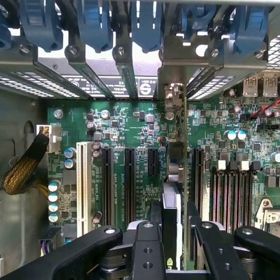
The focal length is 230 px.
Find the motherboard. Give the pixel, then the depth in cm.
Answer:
[138, 125], 21.0 cm

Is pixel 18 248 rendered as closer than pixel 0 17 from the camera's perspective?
No

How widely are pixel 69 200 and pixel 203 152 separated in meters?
0.128

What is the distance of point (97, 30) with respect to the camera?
0.285 ft

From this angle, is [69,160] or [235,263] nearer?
[235,263]

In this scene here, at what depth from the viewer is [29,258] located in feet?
0.633

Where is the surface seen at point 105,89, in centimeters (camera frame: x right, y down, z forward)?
(-2.5, -3.6, 16.8)

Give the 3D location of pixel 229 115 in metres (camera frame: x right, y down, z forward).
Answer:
(0.083, -0.023, 0.208)

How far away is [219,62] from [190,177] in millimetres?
129

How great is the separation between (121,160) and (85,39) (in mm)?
134

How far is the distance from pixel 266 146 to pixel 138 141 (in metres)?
0.121

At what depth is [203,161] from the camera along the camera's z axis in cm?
20.6

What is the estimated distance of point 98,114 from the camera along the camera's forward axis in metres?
0.210

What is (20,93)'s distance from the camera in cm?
17.0

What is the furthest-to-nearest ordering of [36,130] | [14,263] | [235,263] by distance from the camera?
[36,130] > [14,263] > [235,263]

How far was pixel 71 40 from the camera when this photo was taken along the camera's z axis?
0.098m

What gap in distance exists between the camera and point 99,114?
0.689 feet

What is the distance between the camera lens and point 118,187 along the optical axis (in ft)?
0.692
